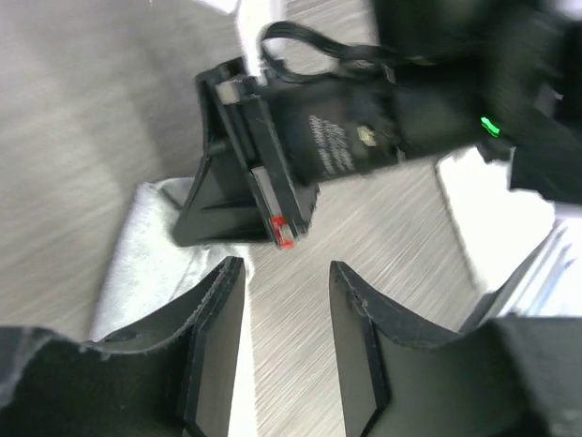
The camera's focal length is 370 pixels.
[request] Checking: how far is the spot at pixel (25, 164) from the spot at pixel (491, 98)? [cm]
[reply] 25.9
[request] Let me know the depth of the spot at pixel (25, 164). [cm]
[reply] 22.7
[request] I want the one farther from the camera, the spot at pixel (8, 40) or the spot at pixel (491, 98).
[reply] spot at pixel (8, 40)
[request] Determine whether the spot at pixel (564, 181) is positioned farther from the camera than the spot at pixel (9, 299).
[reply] No
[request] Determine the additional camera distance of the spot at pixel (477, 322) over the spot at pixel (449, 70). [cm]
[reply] 30.1
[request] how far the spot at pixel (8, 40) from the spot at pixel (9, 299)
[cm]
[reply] 15.9
